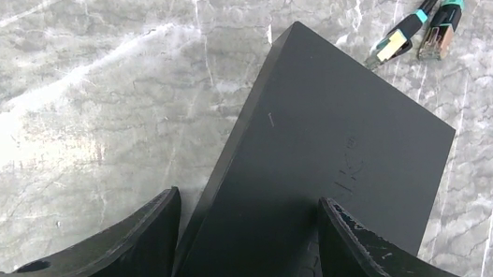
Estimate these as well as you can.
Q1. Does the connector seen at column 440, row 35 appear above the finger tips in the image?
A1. Yes.

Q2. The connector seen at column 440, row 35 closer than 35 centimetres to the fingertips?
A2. Yes.

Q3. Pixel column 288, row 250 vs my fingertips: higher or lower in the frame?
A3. Lower.

